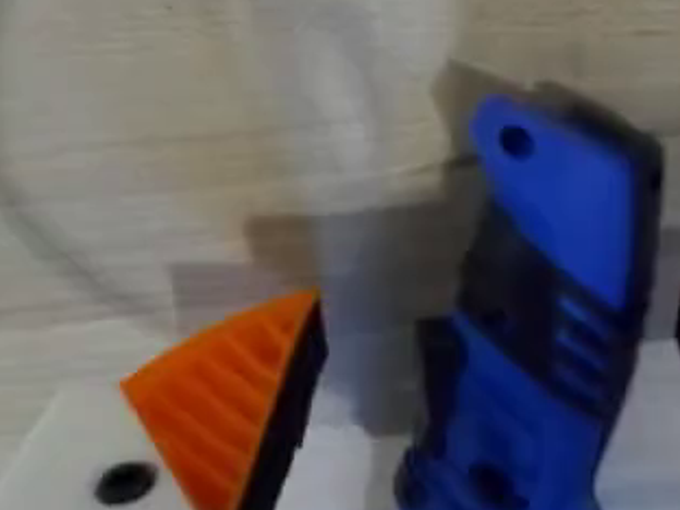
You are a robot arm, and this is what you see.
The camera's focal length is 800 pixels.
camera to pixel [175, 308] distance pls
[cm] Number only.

21.9

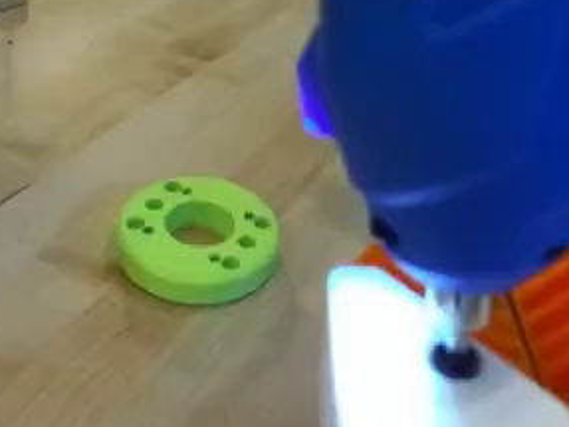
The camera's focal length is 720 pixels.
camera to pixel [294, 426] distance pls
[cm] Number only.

33.1

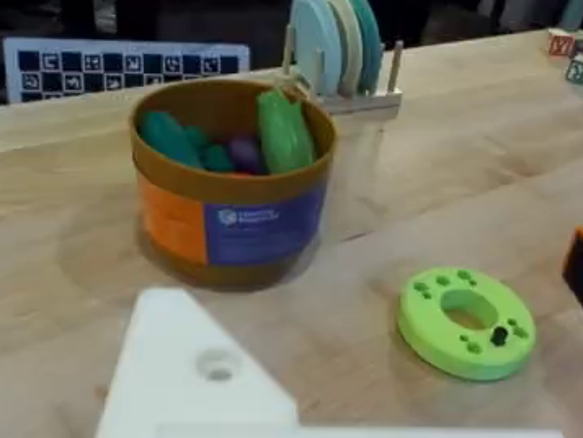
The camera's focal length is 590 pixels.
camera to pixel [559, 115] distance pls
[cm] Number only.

71.9

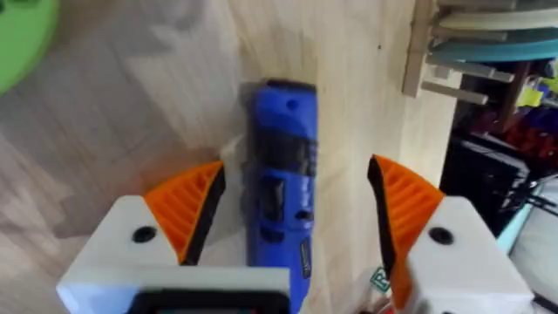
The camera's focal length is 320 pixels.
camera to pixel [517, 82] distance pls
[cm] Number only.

105.0

